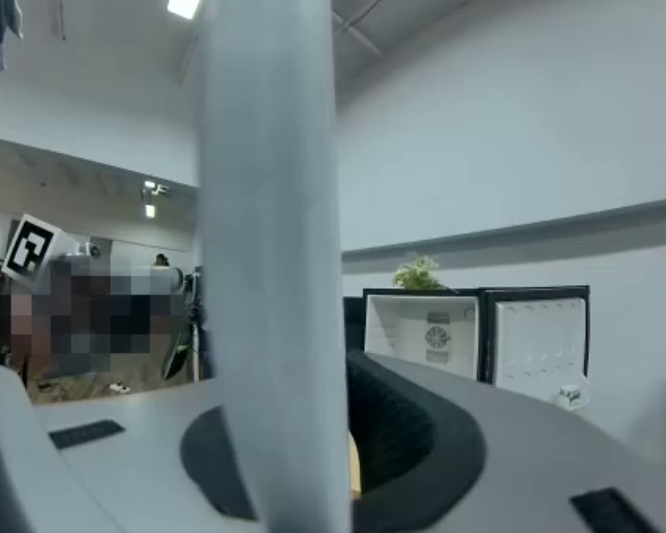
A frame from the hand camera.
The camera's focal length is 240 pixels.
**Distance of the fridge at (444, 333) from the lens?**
approx. 0.789m

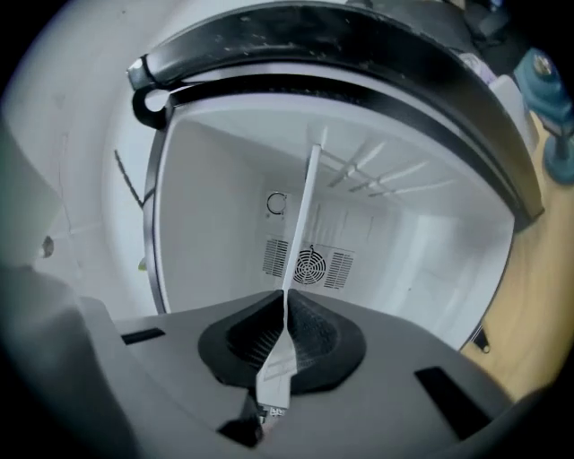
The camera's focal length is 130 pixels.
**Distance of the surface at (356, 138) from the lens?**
approx. 0.075m

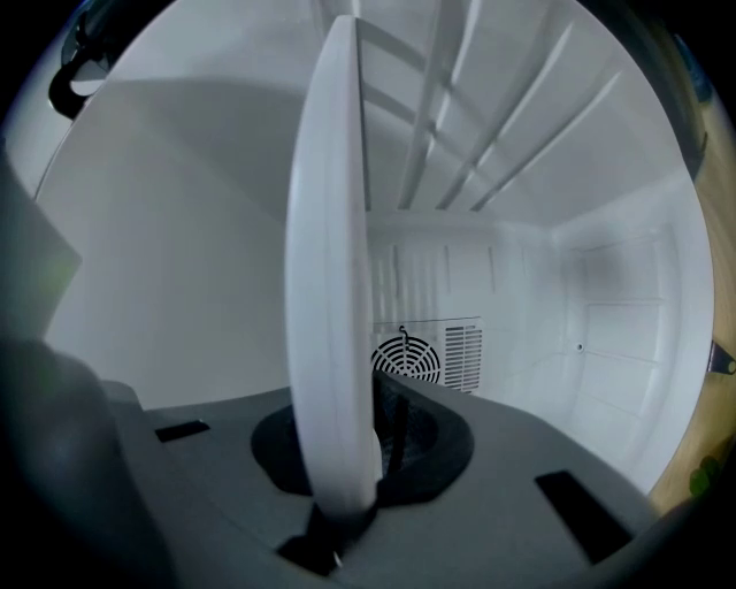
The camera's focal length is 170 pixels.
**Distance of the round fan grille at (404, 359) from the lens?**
approx. 0.180m

